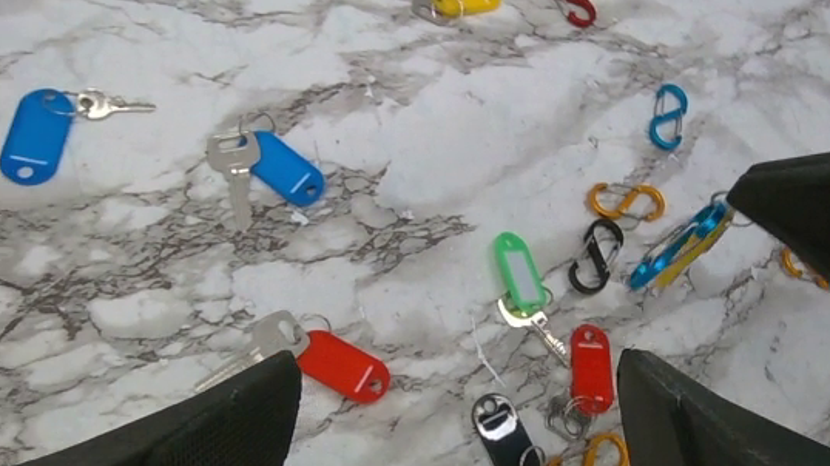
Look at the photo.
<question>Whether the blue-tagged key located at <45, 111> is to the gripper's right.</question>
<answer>no</answer>
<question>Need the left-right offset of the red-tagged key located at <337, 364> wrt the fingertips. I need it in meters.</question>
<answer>0.062 m left</answer>
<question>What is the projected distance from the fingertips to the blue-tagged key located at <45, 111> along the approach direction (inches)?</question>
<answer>6.3 in</answer>
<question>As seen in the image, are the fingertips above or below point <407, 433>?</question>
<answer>above</answer>
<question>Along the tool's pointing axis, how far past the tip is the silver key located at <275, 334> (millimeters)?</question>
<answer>83 mm</answer>
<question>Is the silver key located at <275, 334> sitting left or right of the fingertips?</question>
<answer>left</answer>
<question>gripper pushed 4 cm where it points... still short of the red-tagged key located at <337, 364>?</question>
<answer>yes</answer>
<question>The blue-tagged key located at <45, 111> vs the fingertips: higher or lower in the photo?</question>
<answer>higher</answer>
